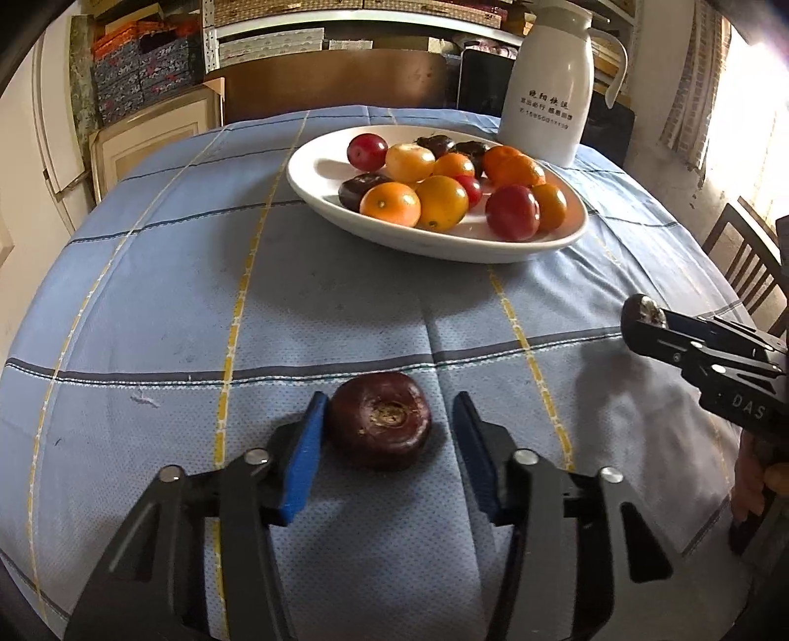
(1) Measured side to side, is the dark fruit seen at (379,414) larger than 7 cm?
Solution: no
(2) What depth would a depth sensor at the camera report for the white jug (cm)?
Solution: The distance from the camera to the white jug comes out to 29.5 cm.
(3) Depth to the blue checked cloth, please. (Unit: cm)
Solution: Seen from the camera, the blue checked cloth lies at a depth of 15.0 cm.
